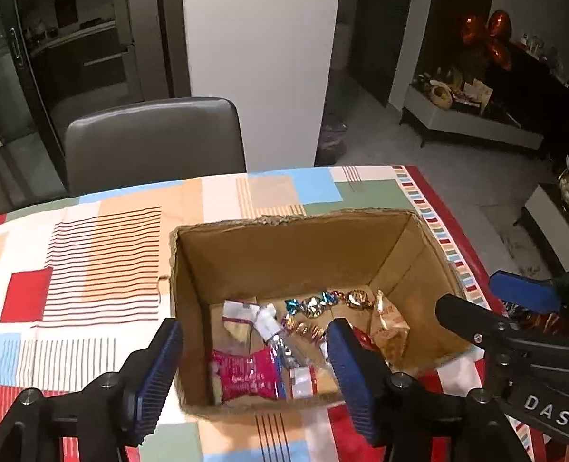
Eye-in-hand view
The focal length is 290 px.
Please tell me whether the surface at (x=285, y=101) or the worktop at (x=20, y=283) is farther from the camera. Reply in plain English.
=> The surface at (x=285, y=101) is the more distant one.
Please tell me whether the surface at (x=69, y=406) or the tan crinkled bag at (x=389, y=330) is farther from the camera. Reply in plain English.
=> The tan crinkled bag at (x=389, y=330) is the more distant one.
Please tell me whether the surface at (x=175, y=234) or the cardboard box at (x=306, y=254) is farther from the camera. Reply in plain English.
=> The cardboard box at (x=306, y=254) is the more distant one.
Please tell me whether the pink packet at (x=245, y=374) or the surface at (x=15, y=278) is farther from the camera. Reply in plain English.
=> The surface at (x=15, y=278) is the more distant one.
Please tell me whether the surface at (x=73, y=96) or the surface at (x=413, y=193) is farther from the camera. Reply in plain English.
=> The surface at (x=73, y=96) is the more distant one.
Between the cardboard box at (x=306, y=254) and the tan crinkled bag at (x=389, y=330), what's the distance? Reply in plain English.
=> It's about 119 millimetres.
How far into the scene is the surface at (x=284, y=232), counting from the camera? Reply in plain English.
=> Approximately 257 millimetres.
